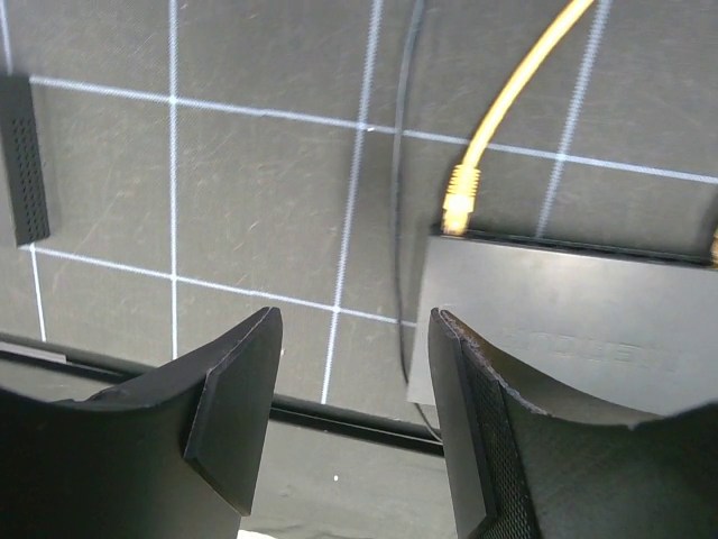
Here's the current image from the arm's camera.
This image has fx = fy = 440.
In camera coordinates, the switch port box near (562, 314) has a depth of 0.222 m.
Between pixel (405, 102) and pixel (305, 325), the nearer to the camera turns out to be pixel (405, 102).
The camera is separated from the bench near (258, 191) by 0.255 m.
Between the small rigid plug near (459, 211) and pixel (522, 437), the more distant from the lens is the small rigid plug near (459, 211).
